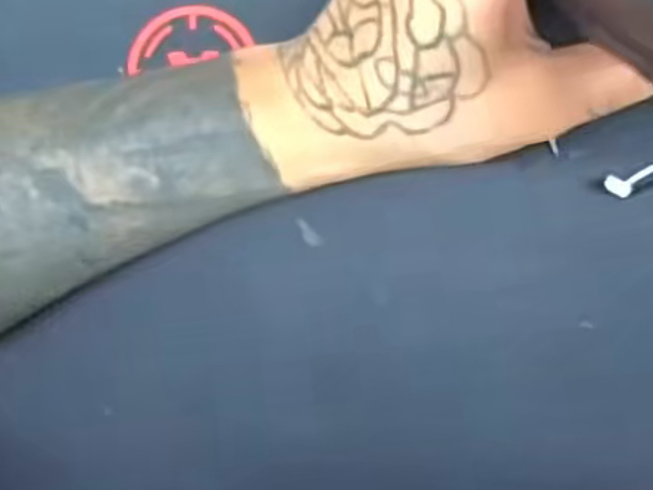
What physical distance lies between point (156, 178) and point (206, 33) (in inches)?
3.25

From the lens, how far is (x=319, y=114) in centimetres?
26.3

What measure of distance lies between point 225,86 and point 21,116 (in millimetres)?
64

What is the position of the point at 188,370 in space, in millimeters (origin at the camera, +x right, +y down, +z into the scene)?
(-49, 43, 320)

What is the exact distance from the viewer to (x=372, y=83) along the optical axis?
254 mm

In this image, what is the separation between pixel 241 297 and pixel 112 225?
6.8cm

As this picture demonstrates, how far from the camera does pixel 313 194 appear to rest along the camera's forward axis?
31.8cm

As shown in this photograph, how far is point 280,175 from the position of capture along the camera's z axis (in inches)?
10.64

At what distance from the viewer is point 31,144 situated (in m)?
0.26

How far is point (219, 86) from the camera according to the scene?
0.27m

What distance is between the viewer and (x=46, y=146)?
260 mm

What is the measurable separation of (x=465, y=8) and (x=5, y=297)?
0.538 ft

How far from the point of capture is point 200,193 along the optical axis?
0.872ft

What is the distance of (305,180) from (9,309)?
0.340 feet

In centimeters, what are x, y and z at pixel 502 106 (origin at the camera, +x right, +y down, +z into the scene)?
(4.9, -4.0, 25.3)

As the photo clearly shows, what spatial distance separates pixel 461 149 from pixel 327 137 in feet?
0.13

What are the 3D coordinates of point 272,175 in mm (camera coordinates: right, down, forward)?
(-17, -22, 270)

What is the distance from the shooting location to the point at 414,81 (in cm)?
24.9
